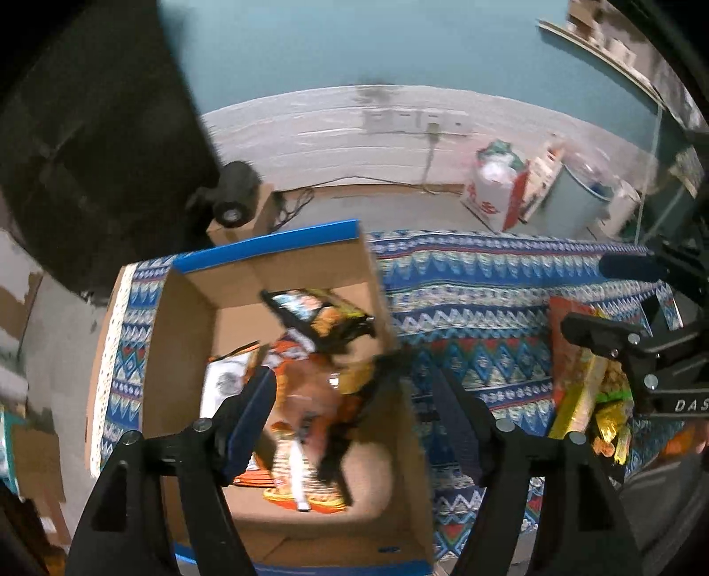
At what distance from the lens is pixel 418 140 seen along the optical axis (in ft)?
2.431

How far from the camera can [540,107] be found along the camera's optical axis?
542mm

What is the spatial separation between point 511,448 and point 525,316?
1.005ft

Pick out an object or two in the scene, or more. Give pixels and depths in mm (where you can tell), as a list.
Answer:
- cardboard box (283, 284)
- dark packet (323, 317): 246 mm

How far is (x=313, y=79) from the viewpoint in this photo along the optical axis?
56.2 cm

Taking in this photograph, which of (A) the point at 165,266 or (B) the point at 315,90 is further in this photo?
(B) the point at 315,90

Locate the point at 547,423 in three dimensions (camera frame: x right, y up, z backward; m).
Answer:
(0.233, -0.150, -0.239)

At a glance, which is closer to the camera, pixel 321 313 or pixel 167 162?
pixel 321 313

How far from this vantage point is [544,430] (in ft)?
0.770

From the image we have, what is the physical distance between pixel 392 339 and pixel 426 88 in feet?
2.475

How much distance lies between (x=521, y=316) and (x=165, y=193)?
79.4 centimetres

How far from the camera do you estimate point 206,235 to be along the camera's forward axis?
0.764 meters

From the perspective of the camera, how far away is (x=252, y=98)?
591 mm

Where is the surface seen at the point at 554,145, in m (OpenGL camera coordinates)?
(0.674, 0.511, -0.608)

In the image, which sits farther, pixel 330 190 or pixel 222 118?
pixel 330 190

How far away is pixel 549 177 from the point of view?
2.177 ft

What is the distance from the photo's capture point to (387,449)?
0.241 meters

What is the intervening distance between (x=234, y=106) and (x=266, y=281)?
67.3 cm
